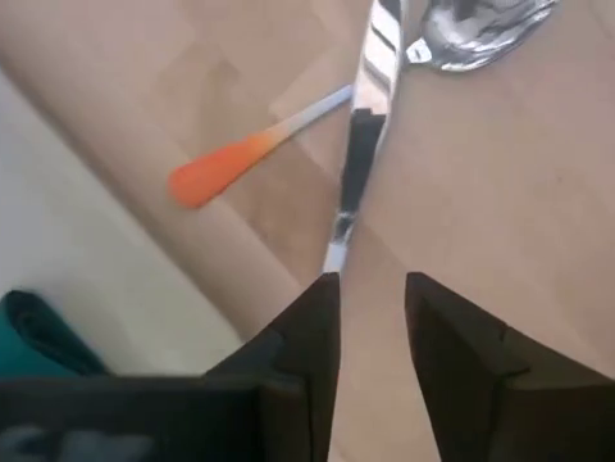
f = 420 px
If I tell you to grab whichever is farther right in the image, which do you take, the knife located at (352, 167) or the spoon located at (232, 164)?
the knife

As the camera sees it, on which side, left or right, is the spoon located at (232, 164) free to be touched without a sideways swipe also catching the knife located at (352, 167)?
left

